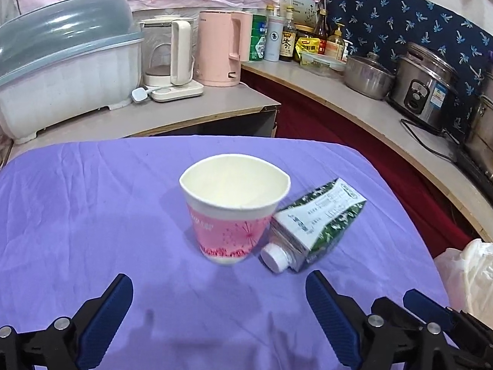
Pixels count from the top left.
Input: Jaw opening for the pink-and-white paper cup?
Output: Roughly 7.4 centimeters
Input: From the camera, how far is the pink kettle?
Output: Roughly 50.9 centimeters
